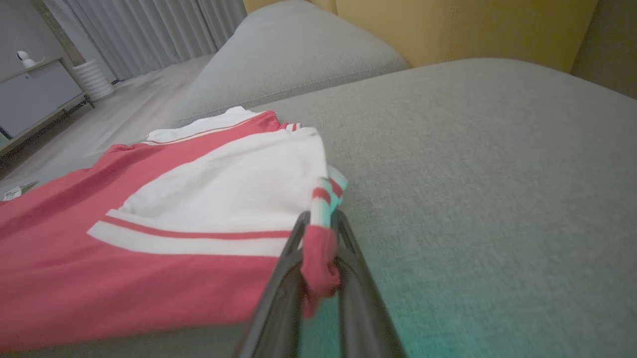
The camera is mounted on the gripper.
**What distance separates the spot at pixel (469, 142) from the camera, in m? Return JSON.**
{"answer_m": 0.186}

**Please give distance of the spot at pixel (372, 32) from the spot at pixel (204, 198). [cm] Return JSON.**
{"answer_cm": 81.2}

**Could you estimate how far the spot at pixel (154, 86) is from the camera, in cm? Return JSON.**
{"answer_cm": 239.4}

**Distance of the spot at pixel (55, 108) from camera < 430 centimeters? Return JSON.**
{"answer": true}

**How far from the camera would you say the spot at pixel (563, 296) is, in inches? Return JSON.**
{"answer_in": 4.1}

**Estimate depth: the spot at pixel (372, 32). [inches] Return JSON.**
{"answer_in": 29.4}

